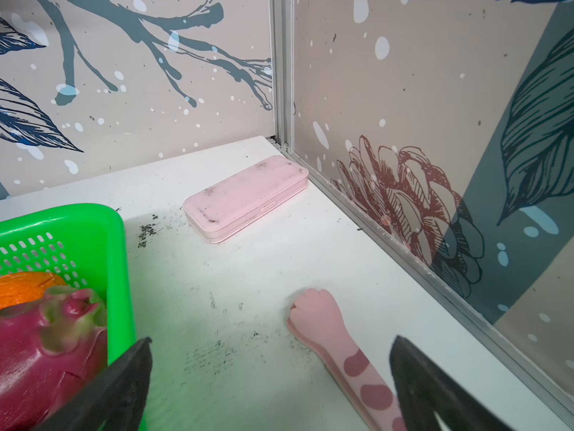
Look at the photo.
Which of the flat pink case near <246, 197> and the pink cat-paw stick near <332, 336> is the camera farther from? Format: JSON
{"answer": "flat pink case"}
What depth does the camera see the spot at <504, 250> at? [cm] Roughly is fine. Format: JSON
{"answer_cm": 26}
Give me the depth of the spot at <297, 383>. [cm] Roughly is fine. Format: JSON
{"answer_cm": 21}
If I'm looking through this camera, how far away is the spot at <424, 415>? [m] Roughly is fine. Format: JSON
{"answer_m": 0.08}
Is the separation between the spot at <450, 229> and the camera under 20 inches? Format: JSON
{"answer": true}
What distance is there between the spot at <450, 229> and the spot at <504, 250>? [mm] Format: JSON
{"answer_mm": 54}
